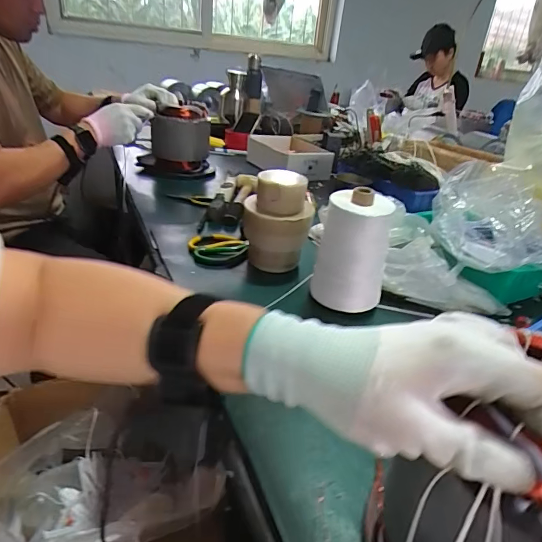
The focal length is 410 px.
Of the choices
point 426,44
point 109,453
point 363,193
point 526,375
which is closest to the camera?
point 526,375

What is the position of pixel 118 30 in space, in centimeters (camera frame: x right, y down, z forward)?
(-90.8, -142.8, 243.8)

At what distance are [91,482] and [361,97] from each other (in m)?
1.936

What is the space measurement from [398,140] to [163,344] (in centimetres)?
123.7

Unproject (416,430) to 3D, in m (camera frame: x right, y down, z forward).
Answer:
(0.067, 0.074, 0.190)

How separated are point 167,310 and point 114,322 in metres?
0.037

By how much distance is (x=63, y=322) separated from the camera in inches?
10.80

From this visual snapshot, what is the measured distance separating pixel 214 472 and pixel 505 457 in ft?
1.932

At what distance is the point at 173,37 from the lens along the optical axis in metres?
2.496

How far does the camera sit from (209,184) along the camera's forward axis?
43.58 inches

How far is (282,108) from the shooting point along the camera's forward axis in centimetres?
171.4

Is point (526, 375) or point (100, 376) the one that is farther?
point (100, 376)

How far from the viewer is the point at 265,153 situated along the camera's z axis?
51.38 inches

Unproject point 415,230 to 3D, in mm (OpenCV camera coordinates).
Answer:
(261, -74, 739)

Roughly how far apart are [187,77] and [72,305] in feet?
8.639

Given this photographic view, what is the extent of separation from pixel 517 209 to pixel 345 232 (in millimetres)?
249

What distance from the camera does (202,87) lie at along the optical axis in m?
1.704

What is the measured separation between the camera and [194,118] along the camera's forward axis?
1.079 meters

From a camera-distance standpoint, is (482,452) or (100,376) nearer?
(482,452)

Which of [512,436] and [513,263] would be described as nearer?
[512,436]

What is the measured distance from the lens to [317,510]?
33.8 centimetres

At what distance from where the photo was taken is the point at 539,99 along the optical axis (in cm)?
75.3

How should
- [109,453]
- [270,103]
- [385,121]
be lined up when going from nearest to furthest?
[109,453]
[270,103]
[385,121]
